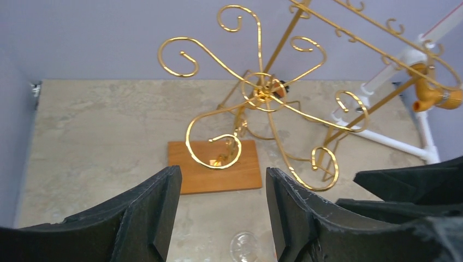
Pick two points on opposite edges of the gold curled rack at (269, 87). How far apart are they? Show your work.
Actual span ≈ 65.5 cm
Edges: (188, 149), (401, 24)
Span in pixels = √((401 − 188)² + (149 − 24)²) = 247 px
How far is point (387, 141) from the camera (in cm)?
71.8
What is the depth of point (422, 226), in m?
0.03
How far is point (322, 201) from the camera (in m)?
0.09
